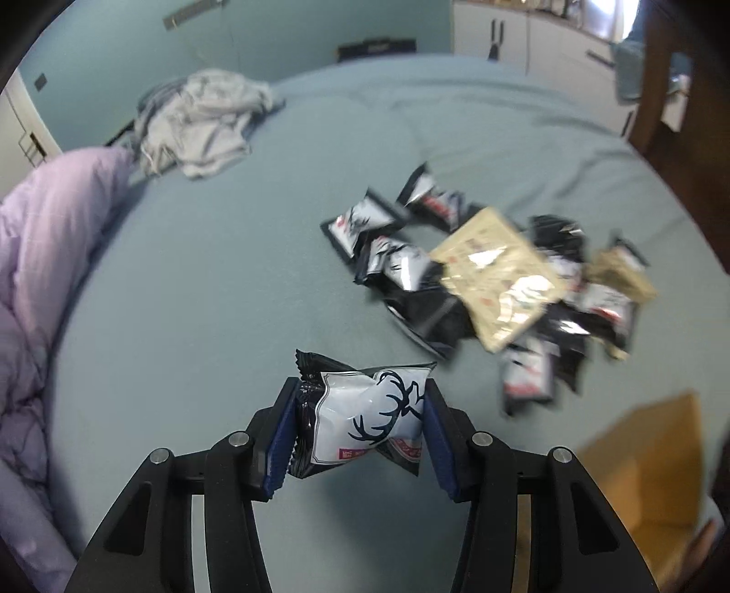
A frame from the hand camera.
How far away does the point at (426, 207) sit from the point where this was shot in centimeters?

22.2 cm

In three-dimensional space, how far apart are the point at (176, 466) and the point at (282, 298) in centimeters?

17.1 cm

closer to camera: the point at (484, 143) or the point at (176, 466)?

The point at (176, 466)

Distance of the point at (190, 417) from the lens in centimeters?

18.6 cm

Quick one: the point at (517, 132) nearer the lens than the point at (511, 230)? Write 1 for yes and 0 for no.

0

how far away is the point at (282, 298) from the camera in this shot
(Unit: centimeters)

22.4 cm

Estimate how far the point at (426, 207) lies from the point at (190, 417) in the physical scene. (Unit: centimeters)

26.1 cm

